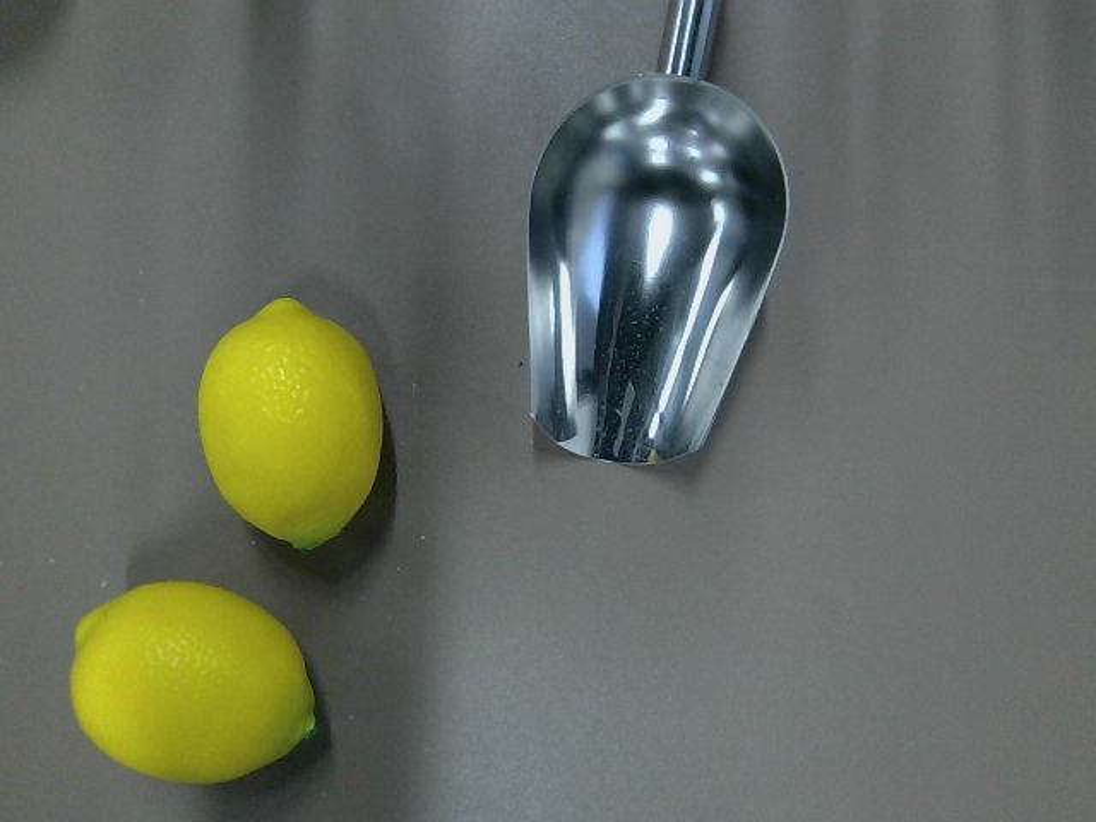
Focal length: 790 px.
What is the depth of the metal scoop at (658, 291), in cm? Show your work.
Actual size ≈ 14.7 cm
Edge pixels: (658, 72), (658, 461)
Size in pixels = 461 − 72 = 389 px
Distance from the camera = focal length × actual size / size in pixels = 790 × 14.7 / 389 = 29.9 cm
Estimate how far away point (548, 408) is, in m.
0.321
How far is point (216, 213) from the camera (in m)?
0.339
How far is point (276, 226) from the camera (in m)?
0.338
